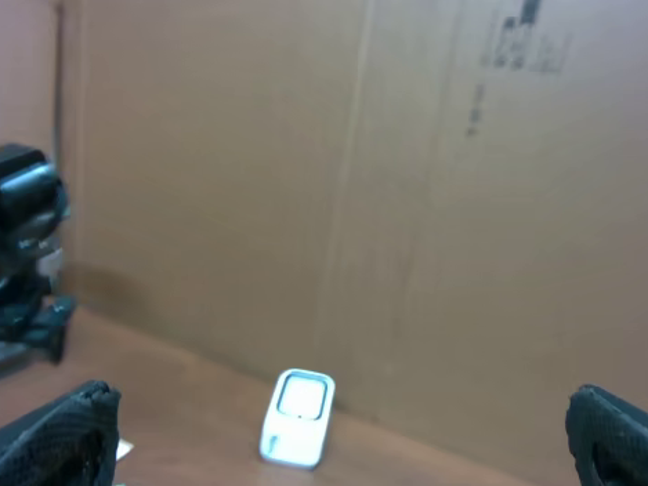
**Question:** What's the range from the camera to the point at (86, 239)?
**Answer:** Its depth is about 104.8 centimetres.

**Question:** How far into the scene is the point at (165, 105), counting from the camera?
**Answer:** Roughly 89.1 centimetres.

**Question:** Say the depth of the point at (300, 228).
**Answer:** About 80.0 centimetres from the camera.

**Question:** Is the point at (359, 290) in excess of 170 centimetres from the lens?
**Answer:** No

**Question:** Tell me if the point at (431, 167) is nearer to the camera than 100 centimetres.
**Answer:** Yes

